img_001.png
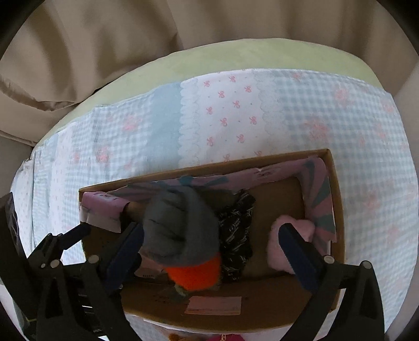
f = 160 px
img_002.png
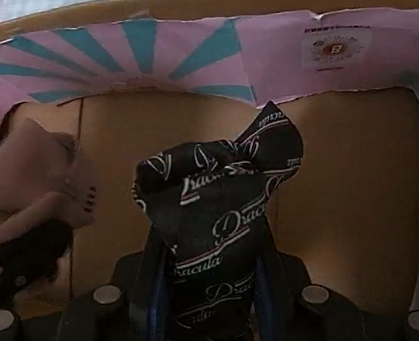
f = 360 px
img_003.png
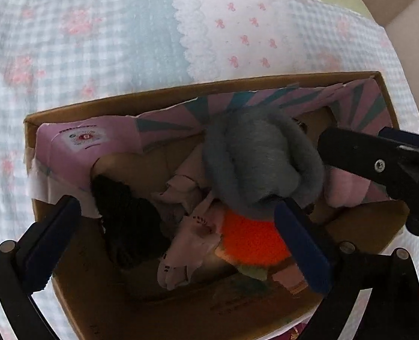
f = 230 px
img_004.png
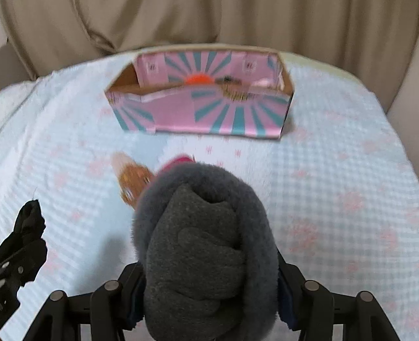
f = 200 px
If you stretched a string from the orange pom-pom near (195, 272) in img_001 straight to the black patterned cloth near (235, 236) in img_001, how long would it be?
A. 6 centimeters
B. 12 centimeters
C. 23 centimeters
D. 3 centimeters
A
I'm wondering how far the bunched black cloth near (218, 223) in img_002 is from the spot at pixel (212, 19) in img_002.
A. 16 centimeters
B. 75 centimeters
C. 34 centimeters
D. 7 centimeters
D
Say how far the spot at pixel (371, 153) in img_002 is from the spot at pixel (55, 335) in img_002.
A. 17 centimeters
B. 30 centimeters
A
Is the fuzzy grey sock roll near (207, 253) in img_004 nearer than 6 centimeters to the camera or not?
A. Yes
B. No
B
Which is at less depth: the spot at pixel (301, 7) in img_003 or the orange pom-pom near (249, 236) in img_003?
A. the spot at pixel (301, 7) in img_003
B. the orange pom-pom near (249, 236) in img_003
B
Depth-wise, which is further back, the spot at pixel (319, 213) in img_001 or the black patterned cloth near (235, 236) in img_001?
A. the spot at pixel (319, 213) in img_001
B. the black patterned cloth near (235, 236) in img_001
B
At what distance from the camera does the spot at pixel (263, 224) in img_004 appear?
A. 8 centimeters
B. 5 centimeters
A
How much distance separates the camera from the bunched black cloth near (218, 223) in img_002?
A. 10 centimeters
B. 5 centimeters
A
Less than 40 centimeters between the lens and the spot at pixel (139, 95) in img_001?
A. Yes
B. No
A
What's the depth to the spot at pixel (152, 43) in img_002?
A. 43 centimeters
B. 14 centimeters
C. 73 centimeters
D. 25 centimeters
B
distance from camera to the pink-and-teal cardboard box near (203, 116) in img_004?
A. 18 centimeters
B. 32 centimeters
B
